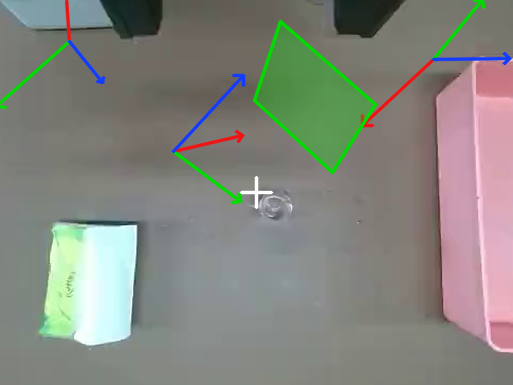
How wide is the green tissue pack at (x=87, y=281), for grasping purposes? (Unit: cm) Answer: 10.3
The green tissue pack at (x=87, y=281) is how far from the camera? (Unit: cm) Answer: 45.6
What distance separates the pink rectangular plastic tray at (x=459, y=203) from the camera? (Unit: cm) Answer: 48.2
